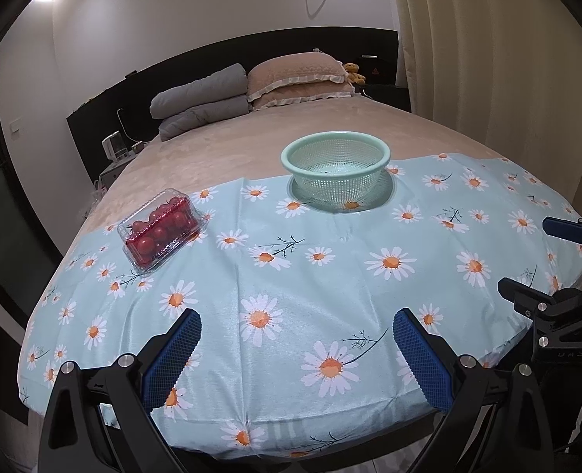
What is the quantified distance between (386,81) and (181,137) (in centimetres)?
168.9

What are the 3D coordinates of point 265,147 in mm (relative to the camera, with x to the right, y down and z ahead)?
(-78, -277, 708)

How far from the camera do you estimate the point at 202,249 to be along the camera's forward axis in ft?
1.238

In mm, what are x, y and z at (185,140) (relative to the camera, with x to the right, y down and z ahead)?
(-543, -492, 1076)

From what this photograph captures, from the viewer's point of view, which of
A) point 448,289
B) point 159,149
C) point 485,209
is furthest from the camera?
point 159,149

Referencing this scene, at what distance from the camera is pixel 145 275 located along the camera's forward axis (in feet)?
1.172

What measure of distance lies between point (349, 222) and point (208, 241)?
0.779 ft

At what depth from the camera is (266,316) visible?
0.269 metres

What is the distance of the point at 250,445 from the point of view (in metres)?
0.180

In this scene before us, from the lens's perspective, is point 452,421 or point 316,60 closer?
point 452,421

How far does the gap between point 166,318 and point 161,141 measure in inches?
54.78

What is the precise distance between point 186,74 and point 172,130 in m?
0.595

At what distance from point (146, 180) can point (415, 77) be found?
1.820 m

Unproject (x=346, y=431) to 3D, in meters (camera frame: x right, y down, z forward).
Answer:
(0.057, 0.203, 0.183)

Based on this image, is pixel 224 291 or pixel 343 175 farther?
pixel 343 175

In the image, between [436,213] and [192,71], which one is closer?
[436,213]

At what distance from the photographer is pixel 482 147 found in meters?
0.589

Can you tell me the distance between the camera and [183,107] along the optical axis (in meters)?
1.214

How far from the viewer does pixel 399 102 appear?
1.542 meters

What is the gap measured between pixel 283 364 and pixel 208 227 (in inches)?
11.25

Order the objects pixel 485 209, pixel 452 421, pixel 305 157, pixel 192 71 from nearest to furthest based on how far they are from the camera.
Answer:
pixel 452 421 → pixel 485 209 → pixel 305 157 → pixel 192 71

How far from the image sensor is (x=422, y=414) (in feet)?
0.585

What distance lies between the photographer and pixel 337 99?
4.155 feet
